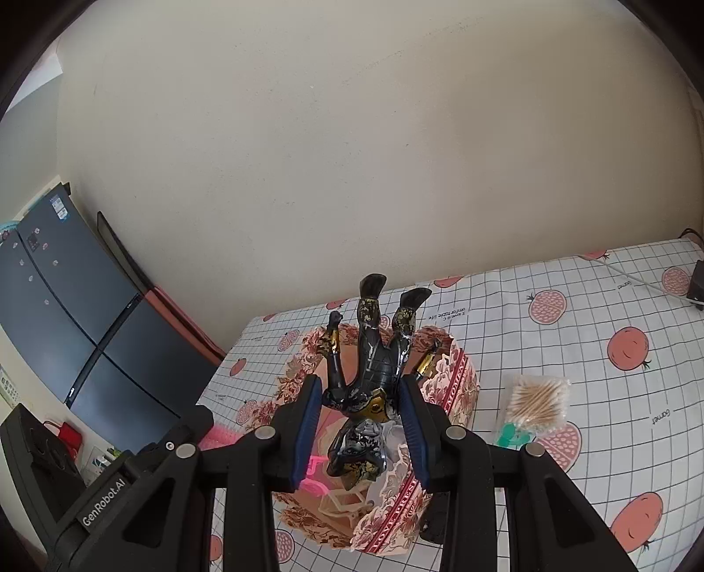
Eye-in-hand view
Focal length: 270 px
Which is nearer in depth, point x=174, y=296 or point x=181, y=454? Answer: Between point x=174, y=296 and point x=181, y=454, the one more in the foreground is point x=181, y=454.
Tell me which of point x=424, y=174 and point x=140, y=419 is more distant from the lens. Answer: Of the two, point x=424, y=174 and point x=140, y=419, the farther is point x=140, y=419.
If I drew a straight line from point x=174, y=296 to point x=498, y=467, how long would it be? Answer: As the crow flies, point x=174, y=296 to point x=498, y=467 is 1.712 metres.
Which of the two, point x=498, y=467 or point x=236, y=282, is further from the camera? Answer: Checking point x=498, y=467 against point x=236, y=282, the farther from the camera turns out to be point x=236, y=282.
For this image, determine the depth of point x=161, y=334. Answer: The camera sees point x=161, y=334 at a depth of 1.286 metres.
